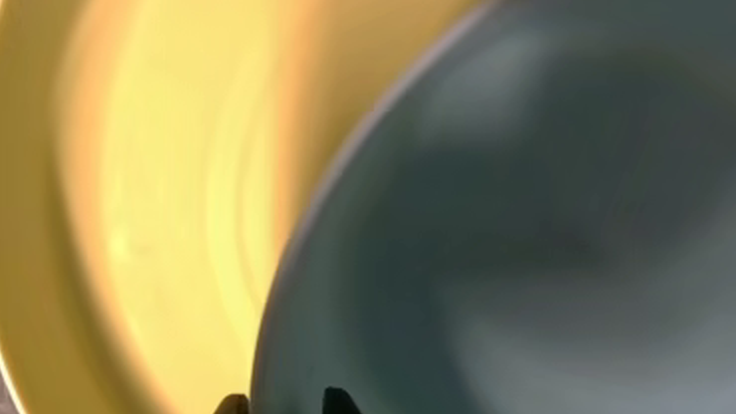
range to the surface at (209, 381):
125 mm.
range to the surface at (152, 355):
122 mm.
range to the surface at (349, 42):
116 mm.
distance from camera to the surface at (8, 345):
107 mm.
